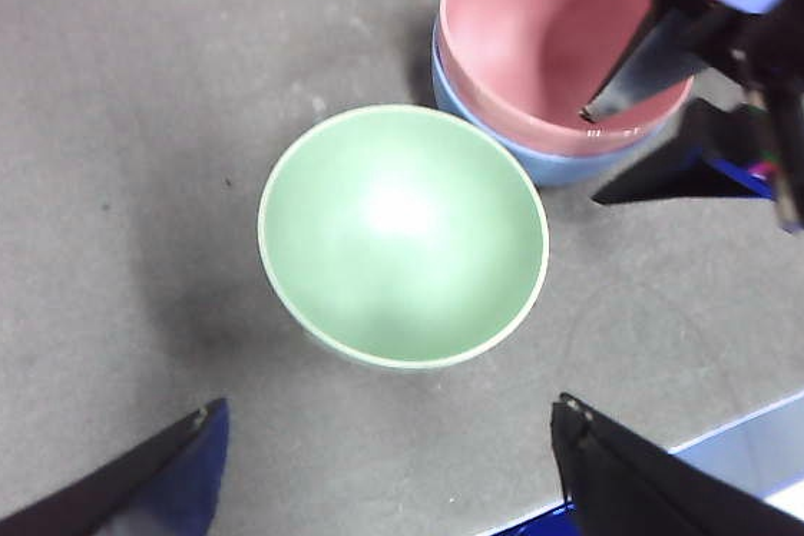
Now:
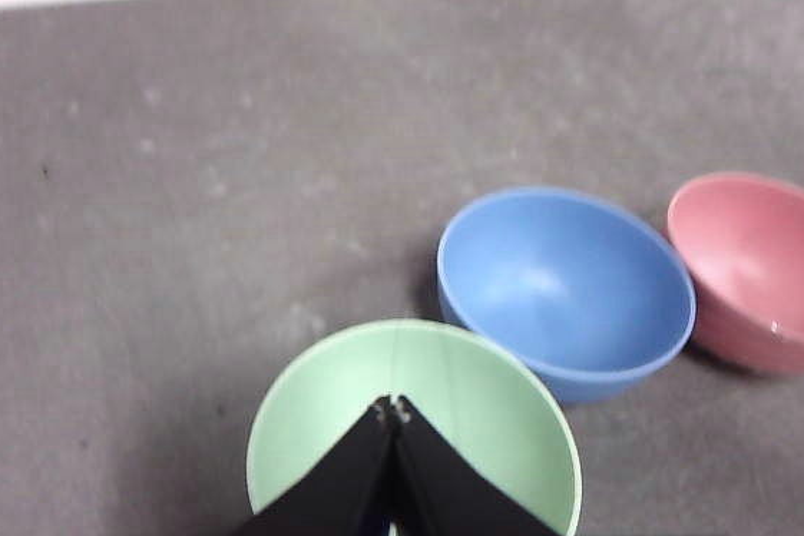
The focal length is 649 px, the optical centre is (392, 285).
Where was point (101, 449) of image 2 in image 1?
[122, 212]
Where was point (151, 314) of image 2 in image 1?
[155, 85]
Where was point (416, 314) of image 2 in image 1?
[412, 100]
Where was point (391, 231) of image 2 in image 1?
[394, 6]
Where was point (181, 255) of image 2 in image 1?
[180, 23]
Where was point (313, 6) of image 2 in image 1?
out of view
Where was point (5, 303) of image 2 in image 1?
[11, 67]
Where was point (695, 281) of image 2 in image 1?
hidden
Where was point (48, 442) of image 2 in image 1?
[73, 203]
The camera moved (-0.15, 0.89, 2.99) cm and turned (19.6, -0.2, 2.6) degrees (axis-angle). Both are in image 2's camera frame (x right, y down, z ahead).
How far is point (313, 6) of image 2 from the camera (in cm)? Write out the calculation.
Match in image 1: out of view, so can't triangulate
Depth ~ 71.9 cm
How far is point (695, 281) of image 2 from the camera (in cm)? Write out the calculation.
Match in image 1: hidden, so can't triangulate
Depth ~ 38.7 cm
